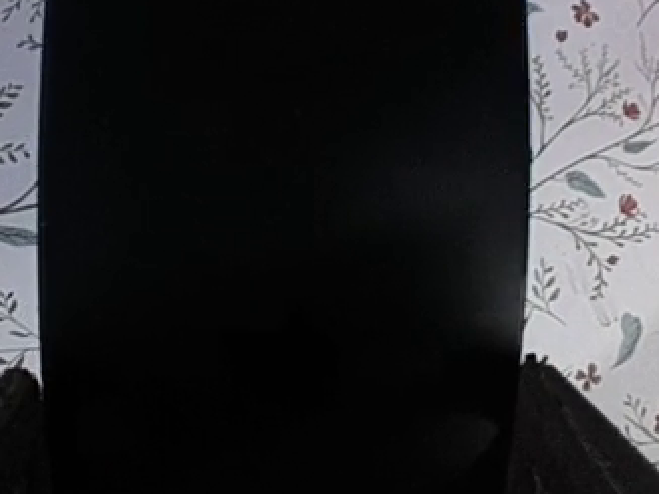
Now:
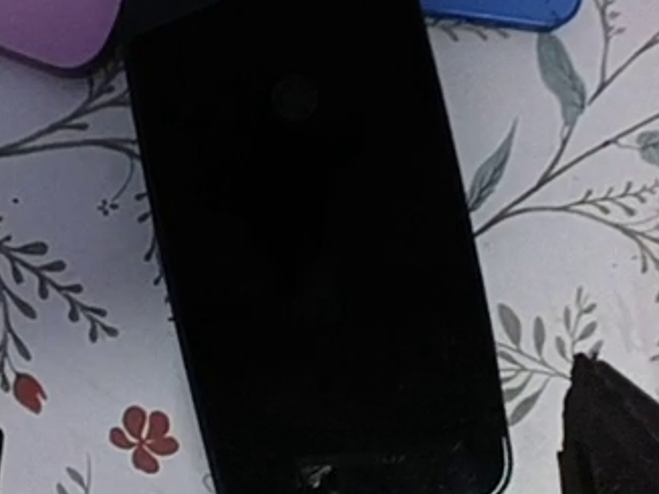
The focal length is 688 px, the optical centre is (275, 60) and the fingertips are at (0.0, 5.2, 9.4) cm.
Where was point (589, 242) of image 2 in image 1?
[544, 233]
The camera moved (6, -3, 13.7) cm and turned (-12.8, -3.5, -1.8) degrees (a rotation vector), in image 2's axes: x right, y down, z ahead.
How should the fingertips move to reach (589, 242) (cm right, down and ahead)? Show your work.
Same point in image 1: (544, 233)
Lens distortion: large, but it has little effect on this depth
Without the rotation = (544, 233) rotated by (12.8, 3.5, 1.8) degrees = (581, 87)
Shift in y = 87 - 242 = -155 px
Pixels from centre = 87 - 60 = 27 px
Depth = (focal length * move down - pixels from centre * move ahead) / shift = (688 * (-3) - 27 * 13.7) / (-155) = (-2064 - 369.9) / (-155) = -2433.9 / (-155) = 15.7 cm
Right of the camera ~ 7.9 cm
Down from the camera ~ 4.6 cm
From the fingertips = (right, down, depth) - fingertips = (7.9, 4.6, 15.7) - (0.0, 5.2, 9.4) = (7.9, -0.6, 6.3) cm
Between the fingers? no
